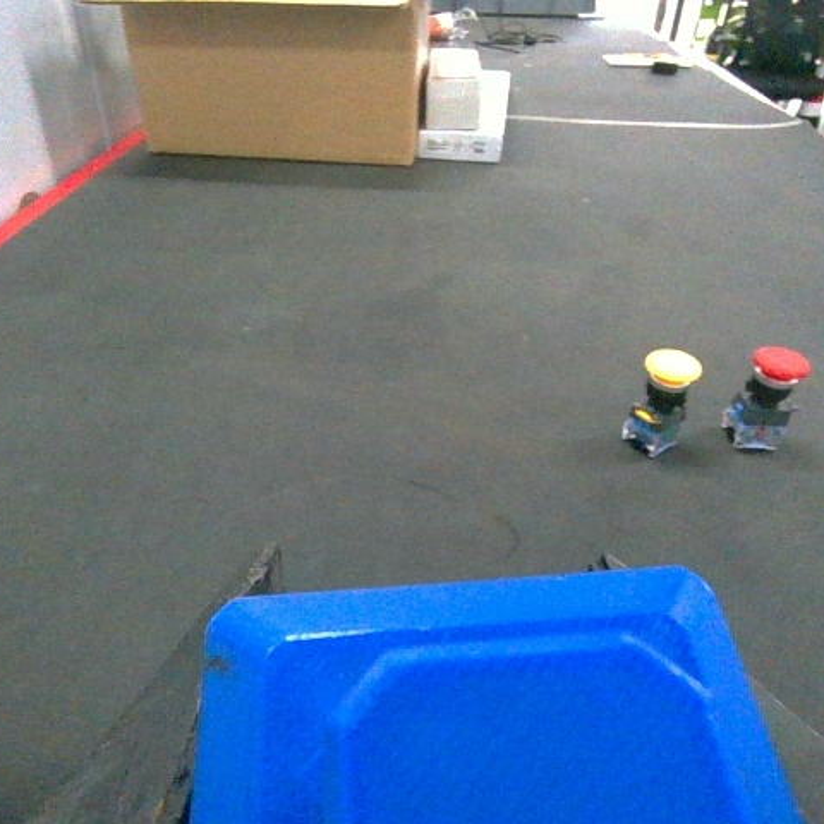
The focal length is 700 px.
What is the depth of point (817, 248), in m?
0.889
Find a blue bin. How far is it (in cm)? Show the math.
Location: (570, 699)
Opposite edges: (203, 696), (751, 696)
Apparent size = 751 − 203 = 548 px
Physical size ≈ 4.8 cm
Depth = focal length × physical size / apparent size = 700 × 4.8 / 548 = 6.1 cm
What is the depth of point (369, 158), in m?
1.129
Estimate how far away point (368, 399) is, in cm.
60.8
